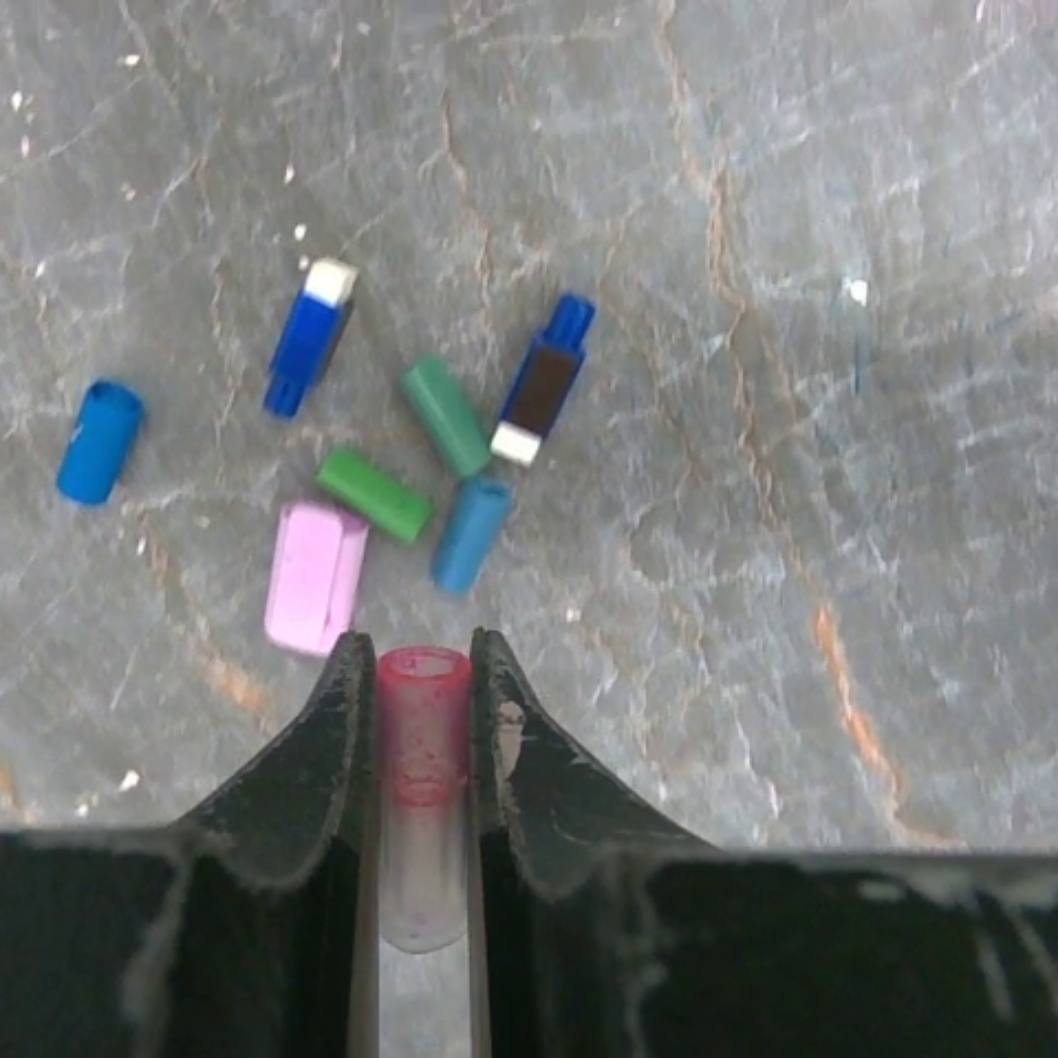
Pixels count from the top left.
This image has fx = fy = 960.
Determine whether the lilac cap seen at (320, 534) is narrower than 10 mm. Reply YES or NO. NO
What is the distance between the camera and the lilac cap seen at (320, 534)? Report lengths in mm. 246 mm
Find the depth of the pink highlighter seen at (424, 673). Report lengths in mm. 121 mm
